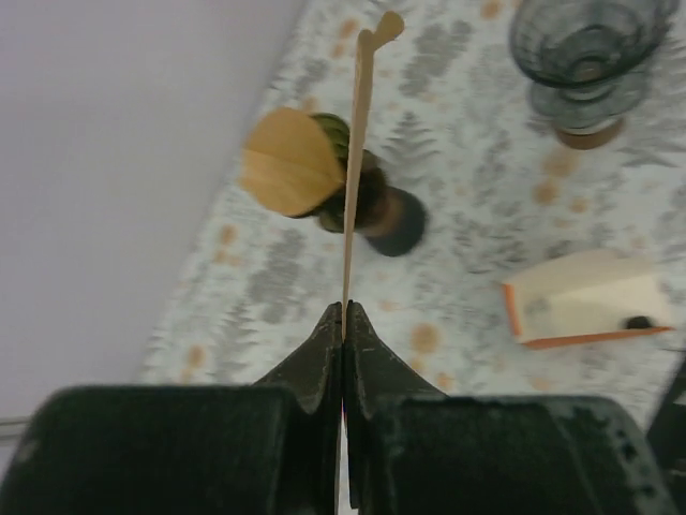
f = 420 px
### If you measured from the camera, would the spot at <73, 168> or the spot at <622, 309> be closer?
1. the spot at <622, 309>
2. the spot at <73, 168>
1. the spot at <622, 309>

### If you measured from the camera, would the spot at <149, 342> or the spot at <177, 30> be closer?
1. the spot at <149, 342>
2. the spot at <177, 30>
2. the spot at <177, 30>

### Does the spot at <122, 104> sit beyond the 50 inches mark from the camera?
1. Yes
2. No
2. No

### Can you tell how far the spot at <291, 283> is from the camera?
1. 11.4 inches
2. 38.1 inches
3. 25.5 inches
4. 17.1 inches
3. 25.5 inches

